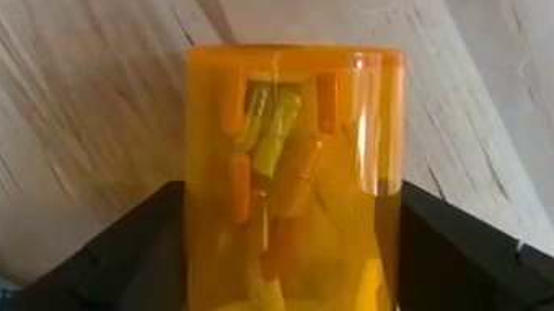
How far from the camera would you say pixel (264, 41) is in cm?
11.2 cm.
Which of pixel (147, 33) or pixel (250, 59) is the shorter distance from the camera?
Pixel (250, 59).
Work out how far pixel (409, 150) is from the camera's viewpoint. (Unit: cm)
12.4 cm.
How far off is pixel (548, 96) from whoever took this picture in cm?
12.5 cm.
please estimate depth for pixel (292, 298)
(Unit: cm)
8.8 cm.
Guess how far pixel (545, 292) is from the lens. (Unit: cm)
6.6 cm.
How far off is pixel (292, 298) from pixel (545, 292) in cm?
3.7 cm.
